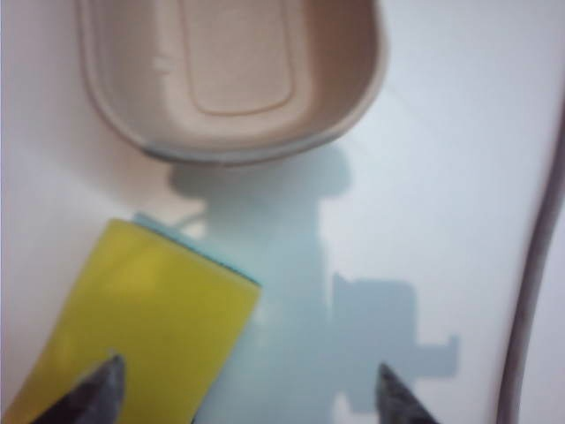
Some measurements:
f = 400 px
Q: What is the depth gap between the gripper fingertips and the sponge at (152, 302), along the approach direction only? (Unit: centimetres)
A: 5.5 cm
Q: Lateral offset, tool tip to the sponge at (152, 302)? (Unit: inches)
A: 1.8 in to the left
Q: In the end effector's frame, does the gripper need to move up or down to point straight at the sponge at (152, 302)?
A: down
